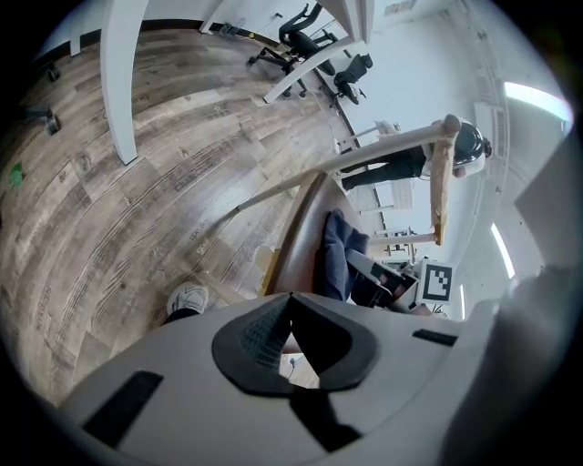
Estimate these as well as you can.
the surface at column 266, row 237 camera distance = 65.2 centimetres
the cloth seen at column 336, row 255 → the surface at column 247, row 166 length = 59.8 centimetres
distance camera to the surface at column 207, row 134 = 46.9 centimetres
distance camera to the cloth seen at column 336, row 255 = 19.5 centimetres
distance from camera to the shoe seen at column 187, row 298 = 33.7 centimetres
